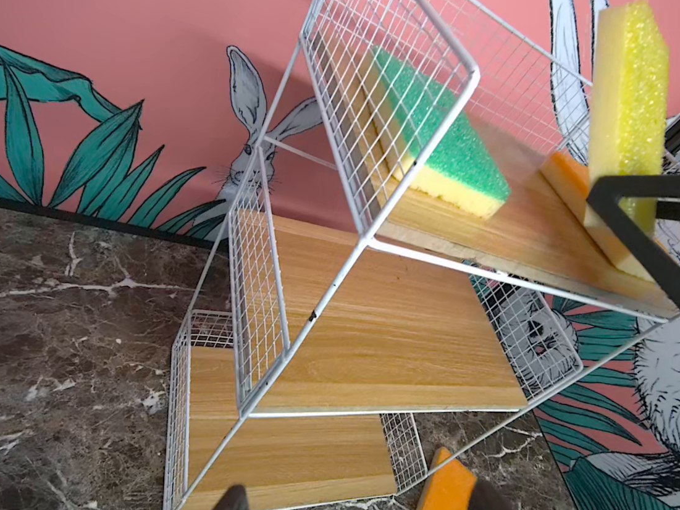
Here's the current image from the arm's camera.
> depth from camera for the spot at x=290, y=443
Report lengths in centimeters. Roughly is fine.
53 centimeters
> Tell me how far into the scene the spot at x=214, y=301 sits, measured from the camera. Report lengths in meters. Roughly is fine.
0.63 meters
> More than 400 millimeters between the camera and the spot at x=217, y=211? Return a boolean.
true
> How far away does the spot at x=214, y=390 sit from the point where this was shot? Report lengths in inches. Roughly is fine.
21 inches
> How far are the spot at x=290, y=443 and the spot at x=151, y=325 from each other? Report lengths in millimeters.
234 millimeters
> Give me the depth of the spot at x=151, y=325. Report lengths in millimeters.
561 millimeters
